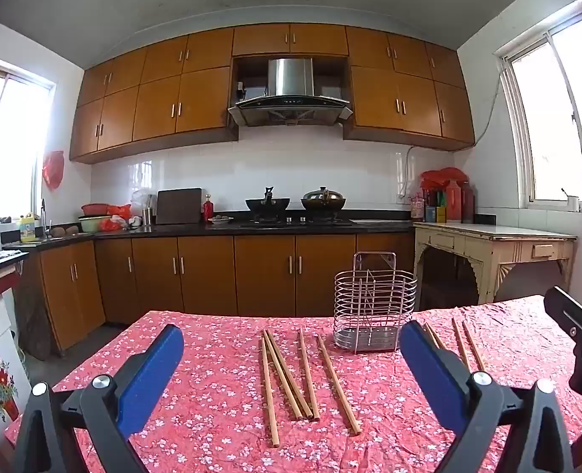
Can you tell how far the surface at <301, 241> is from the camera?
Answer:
1.6 m.
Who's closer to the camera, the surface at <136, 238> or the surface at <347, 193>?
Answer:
The surface at <136, 238>.
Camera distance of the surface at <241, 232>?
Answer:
1.6 m.
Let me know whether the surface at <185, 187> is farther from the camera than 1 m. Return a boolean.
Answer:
True
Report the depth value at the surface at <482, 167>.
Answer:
1.7 m.
